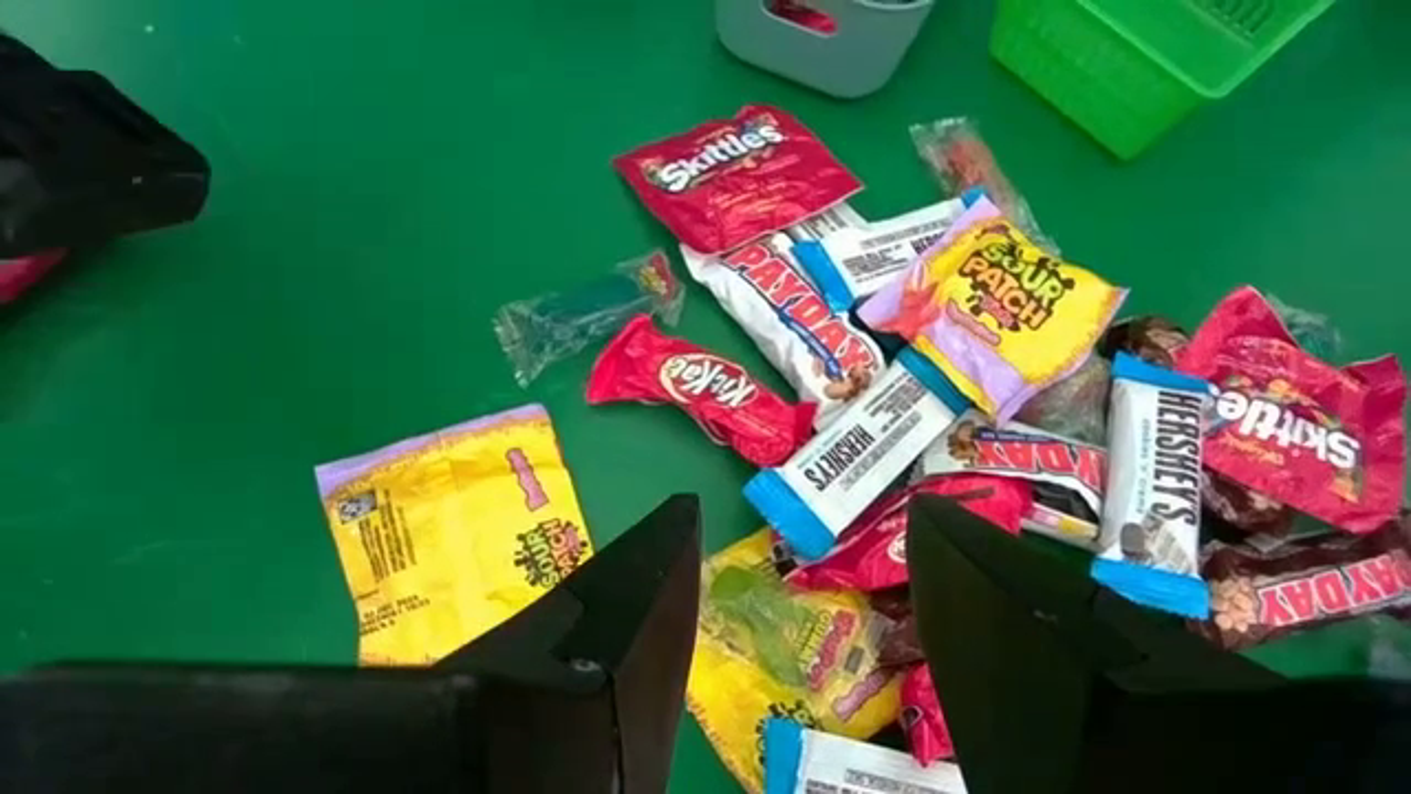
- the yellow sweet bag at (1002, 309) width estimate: 7 cm
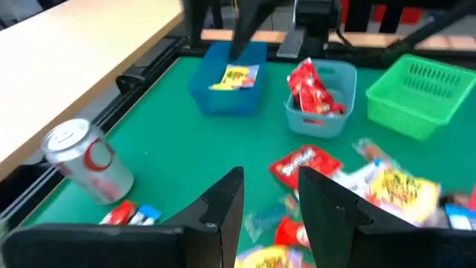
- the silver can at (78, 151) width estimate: 6 cm
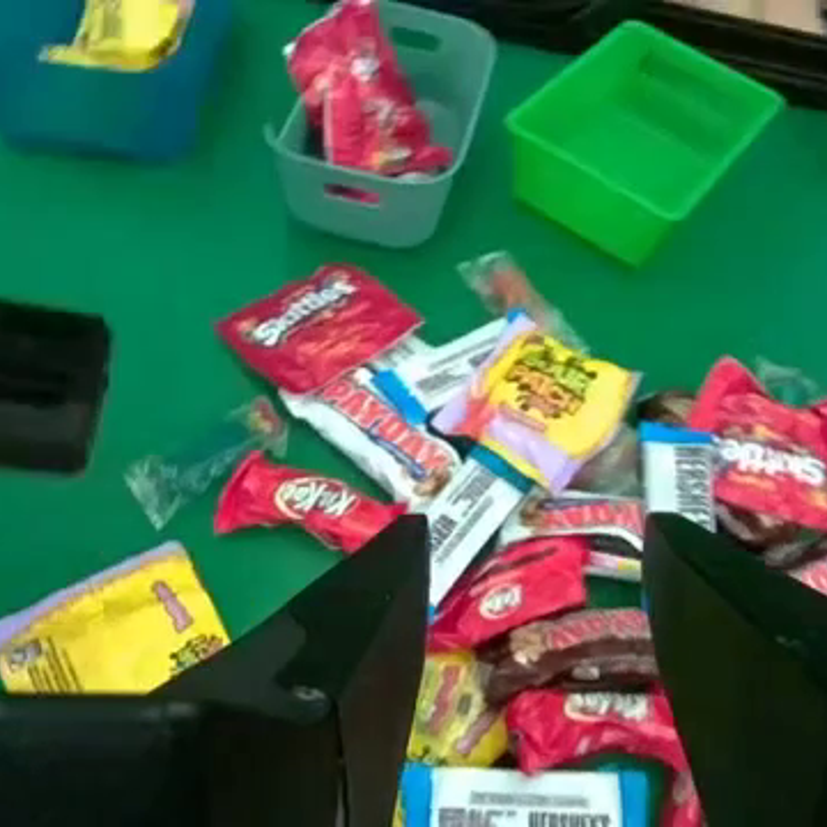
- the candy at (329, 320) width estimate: 8 cm
